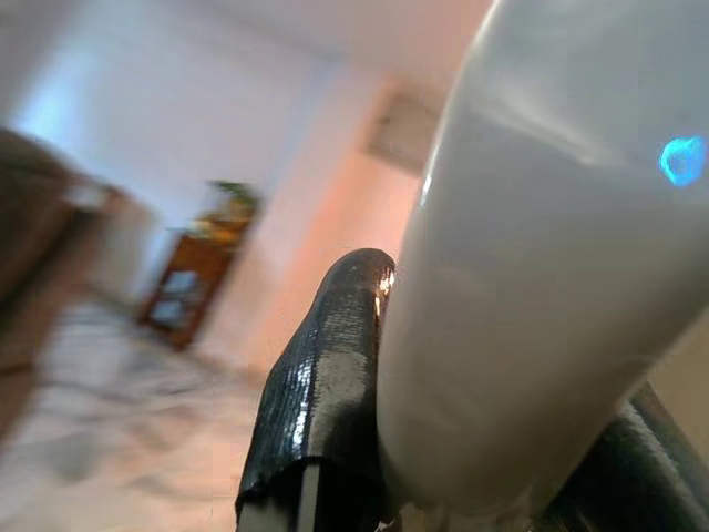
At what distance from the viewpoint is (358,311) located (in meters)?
0.069

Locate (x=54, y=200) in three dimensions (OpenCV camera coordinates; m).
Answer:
(-0.603, -0.120, 0.896)

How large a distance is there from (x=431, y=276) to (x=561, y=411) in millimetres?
25

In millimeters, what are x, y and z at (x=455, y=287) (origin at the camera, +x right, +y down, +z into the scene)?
(13, 4, 61)

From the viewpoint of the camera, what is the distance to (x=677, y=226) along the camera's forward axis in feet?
0.166

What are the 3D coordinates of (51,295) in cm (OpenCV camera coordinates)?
(-64.3, 7.4, 94.4)

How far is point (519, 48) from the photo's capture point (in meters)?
0.057

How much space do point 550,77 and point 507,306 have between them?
2.9 centimetres

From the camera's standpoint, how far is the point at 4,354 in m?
0.893

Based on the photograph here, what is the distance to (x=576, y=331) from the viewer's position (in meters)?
0.056

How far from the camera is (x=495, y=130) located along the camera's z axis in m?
0.057

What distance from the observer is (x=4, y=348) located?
88.7 centimetres

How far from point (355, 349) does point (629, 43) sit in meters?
0.052

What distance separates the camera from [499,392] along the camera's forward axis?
0.202ft

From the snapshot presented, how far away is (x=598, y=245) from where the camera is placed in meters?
0.053

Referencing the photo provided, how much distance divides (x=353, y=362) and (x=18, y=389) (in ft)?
3.764

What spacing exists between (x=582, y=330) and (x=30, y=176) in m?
1.034
